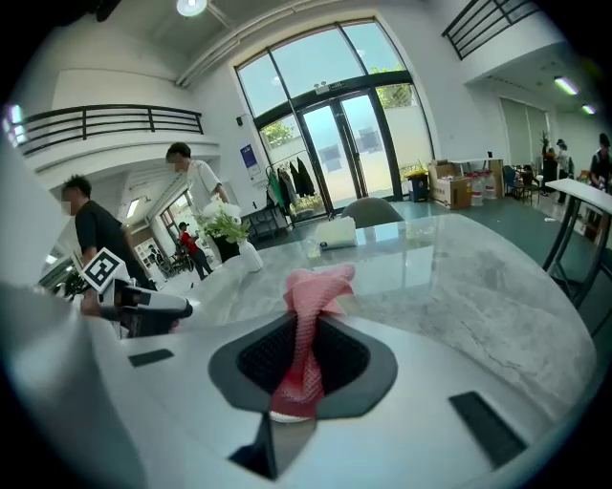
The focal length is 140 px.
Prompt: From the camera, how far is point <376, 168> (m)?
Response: 2.69

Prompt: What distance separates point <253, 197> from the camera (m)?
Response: 3.18

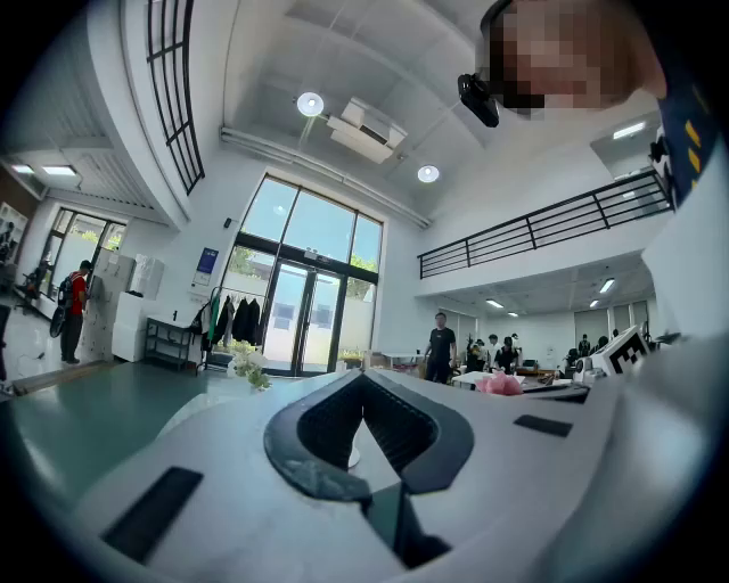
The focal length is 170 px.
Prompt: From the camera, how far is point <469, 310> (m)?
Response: 5.74

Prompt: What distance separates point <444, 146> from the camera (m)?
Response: 3.51

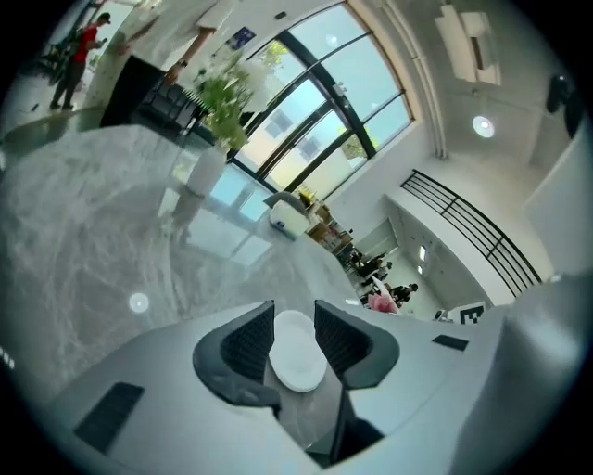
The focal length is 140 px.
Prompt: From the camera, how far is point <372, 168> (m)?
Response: 3.15

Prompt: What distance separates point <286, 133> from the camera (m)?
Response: 2.58

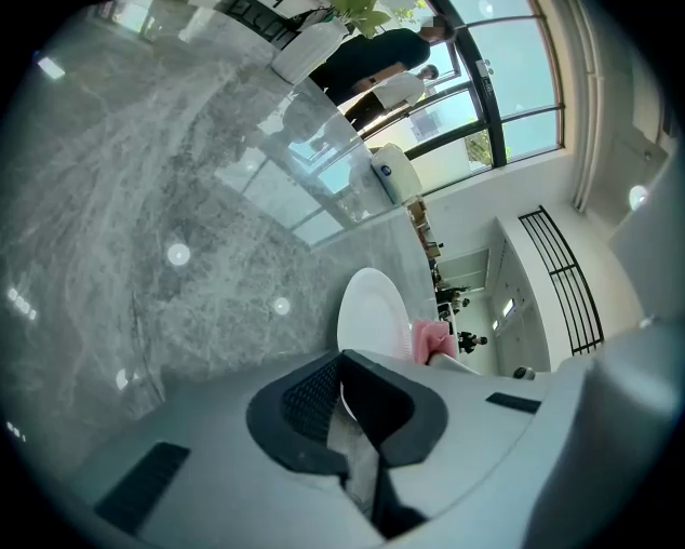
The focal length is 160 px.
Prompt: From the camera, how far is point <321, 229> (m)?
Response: 0.14

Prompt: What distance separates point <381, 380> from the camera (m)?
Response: 0.07

